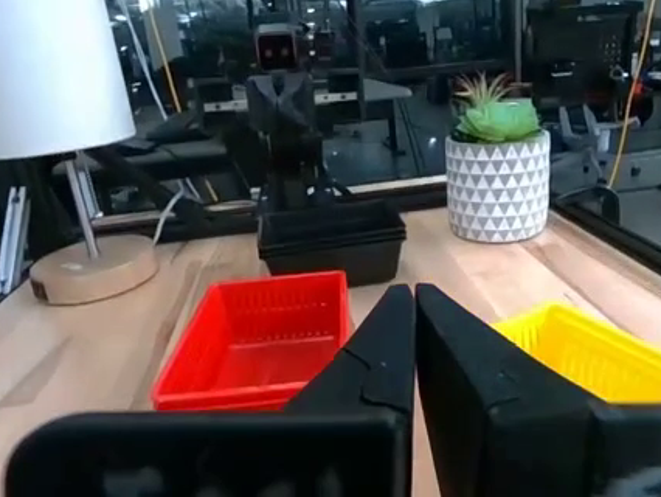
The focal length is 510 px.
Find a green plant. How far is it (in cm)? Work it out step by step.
Position in the image: (498, 118)
Opposite edges: (464, 107), (534, 107)
Size in the image = 534 - 464 = 70 px
Actual size: about 8.3 cm
Distance from the camera = focal length * actual size / size in the image = 510 * 8.3 / 70 = 60.5 cm
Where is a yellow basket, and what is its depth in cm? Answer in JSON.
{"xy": [595, 354], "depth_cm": 31.6}
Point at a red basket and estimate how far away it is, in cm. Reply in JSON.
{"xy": [267, 331], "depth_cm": 42.9}
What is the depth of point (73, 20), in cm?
50.5
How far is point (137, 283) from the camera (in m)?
0.60
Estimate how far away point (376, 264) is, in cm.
54.0
